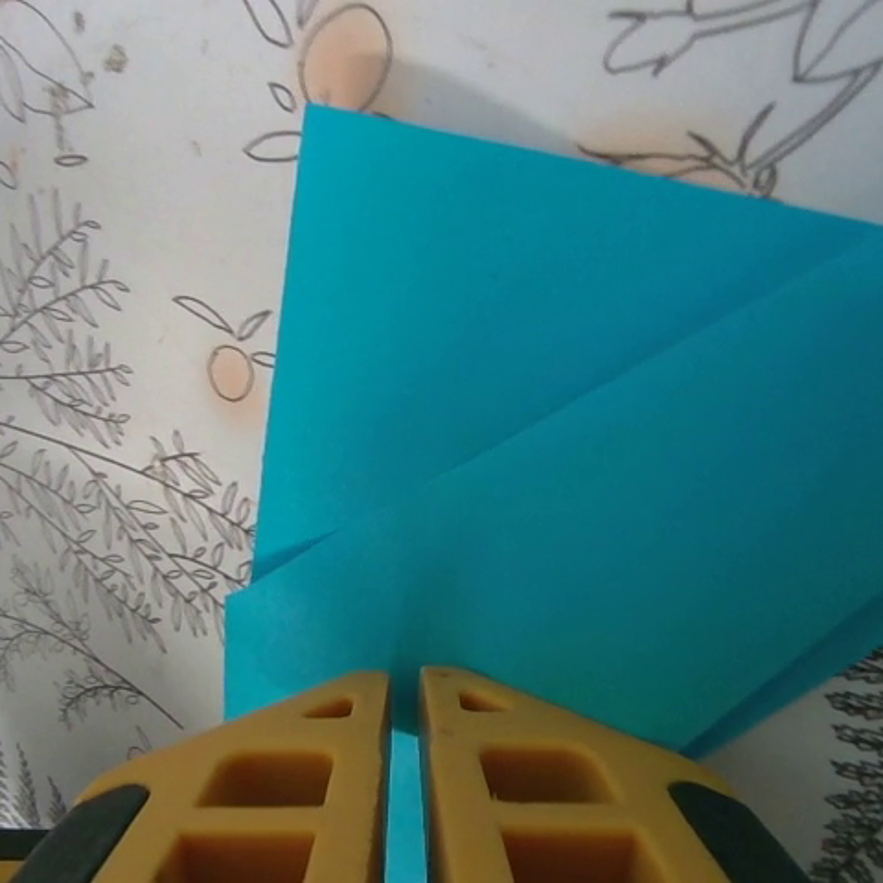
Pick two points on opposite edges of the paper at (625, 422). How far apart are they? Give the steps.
Physical size ≈ 5.4 cm
Edge pixels: (594, 718), (651, 180)
Size in the image = √((651 − 594)² + (718 − 180)²) = 541 px
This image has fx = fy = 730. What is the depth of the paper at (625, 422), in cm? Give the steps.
Depth = focal length × physical size / size in the image = 730 × 5.4 / 541 = 7.3 cm
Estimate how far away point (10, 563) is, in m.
0.15
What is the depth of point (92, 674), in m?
0.14
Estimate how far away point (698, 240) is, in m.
0.06
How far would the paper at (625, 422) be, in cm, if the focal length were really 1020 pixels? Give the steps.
Depth = focal length × physical size / size in the image = 1020 × 5.4 / 541 = 10.2 cm
